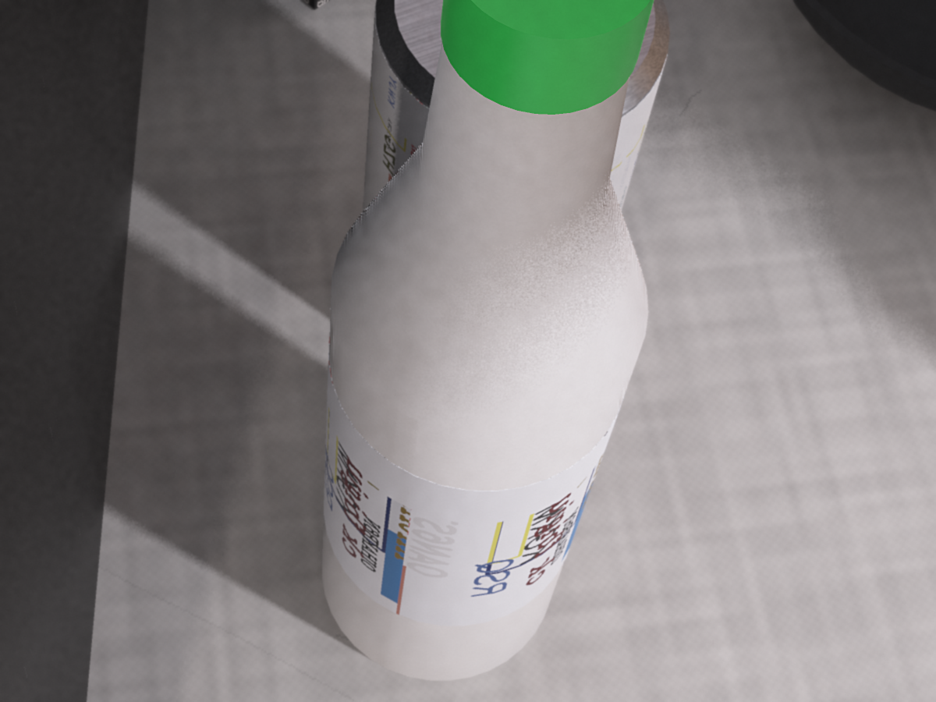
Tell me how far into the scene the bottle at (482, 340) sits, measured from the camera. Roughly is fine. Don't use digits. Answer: Twenty-nine centimetres.
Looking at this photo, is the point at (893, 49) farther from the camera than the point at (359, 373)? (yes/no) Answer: Yes.
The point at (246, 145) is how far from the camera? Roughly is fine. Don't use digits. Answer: Fifty centimetres.
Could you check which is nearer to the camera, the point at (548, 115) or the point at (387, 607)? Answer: The point at (548, 115).
